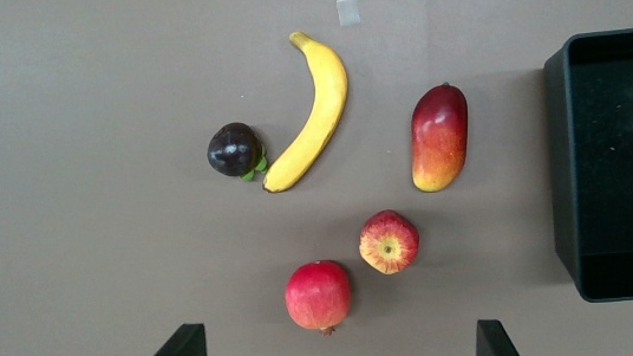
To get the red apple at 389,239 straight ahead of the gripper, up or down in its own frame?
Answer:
down
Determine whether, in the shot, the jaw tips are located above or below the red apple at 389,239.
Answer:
below
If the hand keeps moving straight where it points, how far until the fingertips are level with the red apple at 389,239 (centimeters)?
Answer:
34.4 cm
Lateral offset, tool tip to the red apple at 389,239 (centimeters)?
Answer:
2.7 cm to the right
